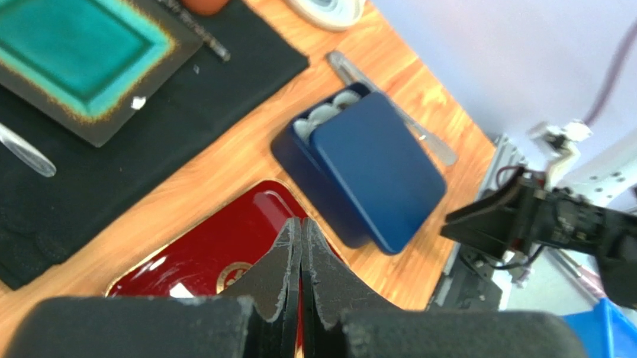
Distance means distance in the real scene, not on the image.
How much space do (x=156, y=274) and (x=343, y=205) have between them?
0.724ft

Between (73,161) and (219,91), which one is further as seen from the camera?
(219,91)

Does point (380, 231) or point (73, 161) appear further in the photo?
point (380, 231)

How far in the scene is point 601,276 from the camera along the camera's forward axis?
0.38m

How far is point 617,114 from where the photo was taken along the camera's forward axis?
2.545 feet

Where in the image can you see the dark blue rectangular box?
(301,161)

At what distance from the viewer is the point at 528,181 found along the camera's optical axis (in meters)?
0.43

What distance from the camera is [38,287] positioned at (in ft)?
1.00

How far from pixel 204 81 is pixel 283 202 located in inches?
7.17

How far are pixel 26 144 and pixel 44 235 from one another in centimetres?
9.2

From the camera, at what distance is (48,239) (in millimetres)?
309

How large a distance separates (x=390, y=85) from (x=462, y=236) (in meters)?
0.35

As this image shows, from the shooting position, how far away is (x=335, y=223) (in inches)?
19.13

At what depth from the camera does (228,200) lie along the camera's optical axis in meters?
0.44

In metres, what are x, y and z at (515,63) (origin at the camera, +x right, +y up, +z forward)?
(0.403, 0.237, 0.800)

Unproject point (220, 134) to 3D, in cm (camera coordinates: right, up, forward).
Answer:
(-11.8, 5.4, 45.7)

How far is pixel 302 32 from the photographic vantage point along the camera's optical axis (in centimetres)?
64.7

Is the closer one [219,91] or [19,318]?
[19,318]
